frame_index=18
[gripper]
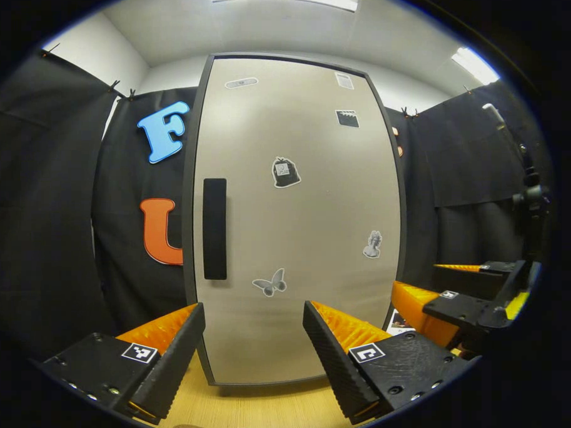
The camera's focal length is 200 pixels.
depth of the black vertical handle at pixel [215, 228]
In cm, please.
The camera sees the black vertical handle at pixel [215, 228] at a depth of 22.2 centimeters.

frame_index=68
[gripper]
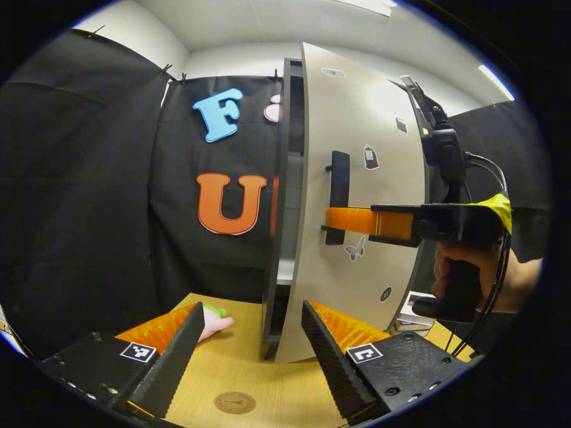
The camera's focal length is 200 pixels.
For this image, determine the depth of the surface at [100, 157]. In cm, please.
Measured from the camera, the surface at [100, 157] is 47.8 centimeters away.

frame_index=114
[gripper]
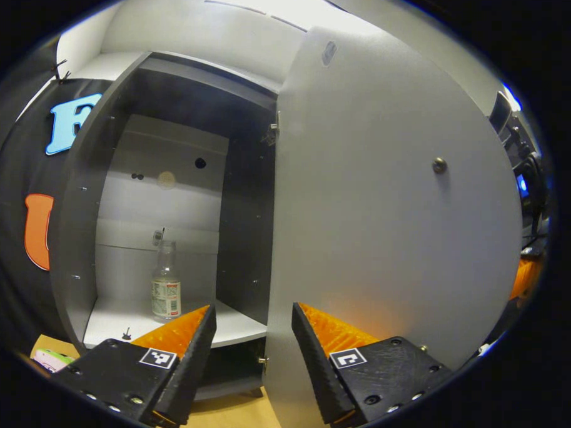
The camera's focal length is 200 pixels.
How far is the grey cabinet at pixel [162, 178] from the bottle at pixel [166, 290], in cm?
The real-world distance between the grey cabinet at pixel [162, 178] and the bottle at pixel [166, 290] is approximately 35.3 centimeters.

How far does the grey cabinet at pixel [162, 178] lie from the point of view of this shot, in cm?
The picture puts the grey cabinet at pixel [162, 178] at a depth of 48.4 centimeters.

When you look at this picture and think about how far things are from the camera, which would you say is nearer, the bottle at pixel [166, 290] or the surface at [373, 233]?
Between the surface at [373, 233] and the bottle at pixel [166, 290], the nearer to the camera turns out to be the surface at [373, 233].

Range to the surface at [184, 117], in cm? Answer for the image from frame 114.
The camera sees the surface at [184, 117] at a depth of 45.6 centimeters.

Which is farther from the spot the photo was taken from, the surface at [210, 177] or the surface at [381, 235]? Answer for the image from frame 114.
In terms of distance to the camera, between the surface at [210, 177] and the surface at [381, 235] the larger belongs to the surface at [210, 177].

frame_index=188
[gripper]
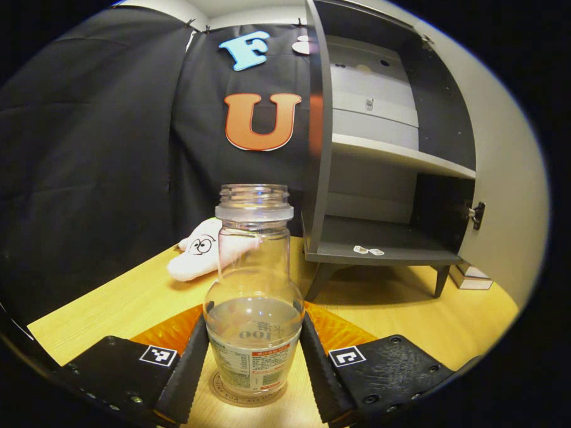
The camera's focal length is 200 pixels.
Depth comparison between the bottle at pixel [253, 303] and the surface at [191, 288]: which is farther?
Out of the bottle at pixel [253, 303] and the surface at [191, 288], the one further from the camera is the surface at [191, 288].

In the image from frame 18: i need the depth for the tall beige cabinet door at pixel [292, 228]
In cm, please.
The z-distance from the camera to the tall beige cabinet door at pixel [292, 228] is 26.6 centimeters.

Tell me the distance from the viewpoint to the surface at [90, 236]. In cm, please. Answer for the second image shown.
The depth at the surface at [90, 236] is 45.6 centimeters.

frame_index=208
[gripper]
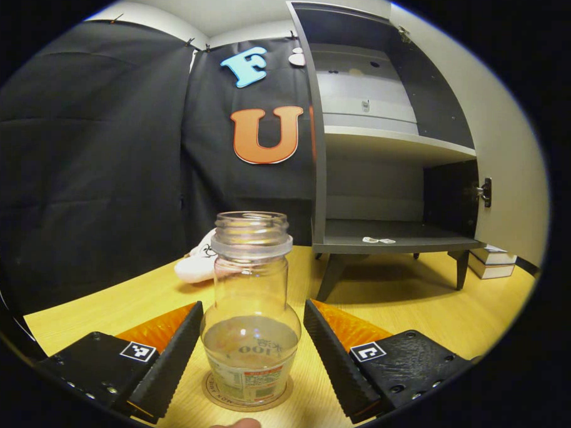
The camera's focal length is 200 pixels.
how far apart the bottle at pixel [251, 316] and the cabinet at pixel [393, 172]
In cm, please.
The bottle at pixel [251, 316] and the cabinet at pixel [393, 172] are 51.1 centimeters apart.

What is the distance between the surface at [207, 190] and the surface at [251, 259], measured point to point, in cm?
Between the surface at [207, 190] and the surface at [251, 259], the distance is 76.1 centimeters.

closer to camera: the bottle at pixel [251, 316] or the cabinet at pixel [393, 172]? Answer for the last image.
Of the two, the bottle at pixel [251, 316] and the cabinet at pixel [393, 172], the one nearest the camera is the bottle.

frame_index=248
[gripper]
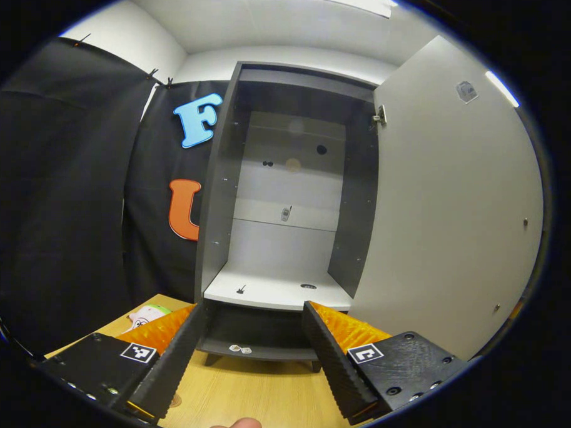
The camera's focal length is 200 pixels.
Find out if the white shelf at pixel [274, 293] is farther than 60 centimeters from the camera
nope

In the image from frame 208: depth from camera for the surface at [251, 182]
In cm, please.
The camera's distance to the surface at [251, 182] comes out to 72.9 centimeters.

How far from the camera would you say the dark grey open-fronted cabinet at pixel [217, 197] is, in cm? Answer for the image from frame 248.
The camera is separated from the dark grey open-fronted cabinet at pixel [217, 197] by 38.7 centimeters.

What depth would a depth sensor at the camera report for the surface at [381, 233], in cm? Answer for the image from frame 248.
Looking through the camera, the surface at [381, 233] is about 35.6 centimeters away.

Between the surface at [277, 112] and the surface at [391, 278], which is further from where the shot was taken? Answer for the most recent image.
Comparing the surface at [277, 112] and the surface at [391, 278], the more distant object is the surface at [277, 112].

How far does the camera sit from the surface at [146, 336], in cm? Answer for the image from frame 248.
Measured from the camera, the surface at [146, 336] is 7.0 centimeters away.

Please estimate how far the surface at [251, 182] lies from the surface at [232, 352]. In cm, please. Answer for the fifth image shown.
The distance separating the surface at [251, 182] and the surface at [232, 352] is roughly 69.2 centimeters.

